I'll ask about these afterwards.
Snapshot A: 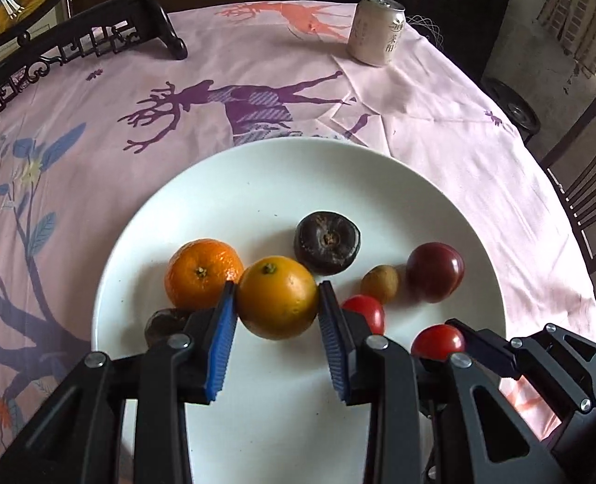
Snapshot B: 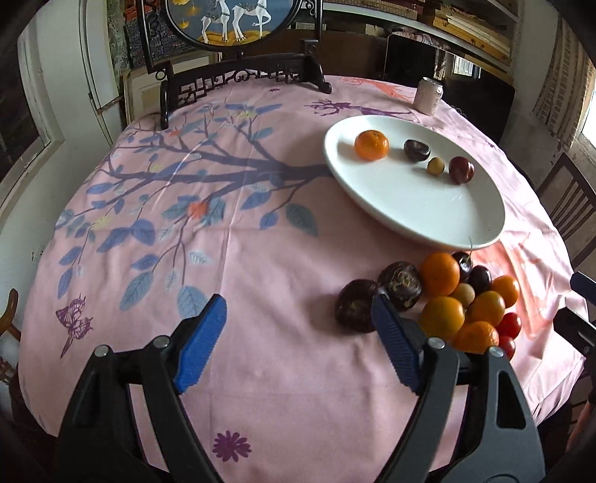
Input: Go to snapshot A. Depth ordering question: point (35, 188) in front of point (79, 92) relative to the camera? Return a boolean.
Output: true
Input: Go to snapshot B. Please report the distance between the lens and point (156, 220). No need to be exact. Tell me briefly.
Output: That's 0.22 meters.
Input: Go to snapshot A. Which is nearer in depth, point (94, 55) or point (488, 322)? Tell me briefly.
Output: Point (488, 322) is closer.
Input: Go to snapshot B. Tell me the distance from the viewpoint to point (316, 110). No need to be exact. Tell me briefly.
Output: About 0.37 meters.
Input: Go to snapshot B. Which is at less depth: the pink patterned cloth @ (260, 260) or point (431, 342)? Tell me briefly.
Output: Point (431, 342), I think.
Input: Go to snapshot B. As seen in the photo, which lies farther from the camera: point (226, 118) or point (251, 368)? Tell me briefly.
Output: Farther: point (226, 118)
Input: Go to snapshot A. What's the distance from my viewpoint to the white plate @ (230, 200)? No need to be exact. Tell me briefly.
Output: The white plate @ (230, 200) sits about 0.18 meters away.
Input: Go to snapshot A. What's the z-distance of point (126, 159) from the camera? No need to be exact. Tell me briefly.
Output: The depth is 0.20 meters.
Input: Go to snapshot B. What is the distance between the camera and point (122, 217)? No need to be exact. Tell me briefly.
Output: Estimated at 0.22 meters.
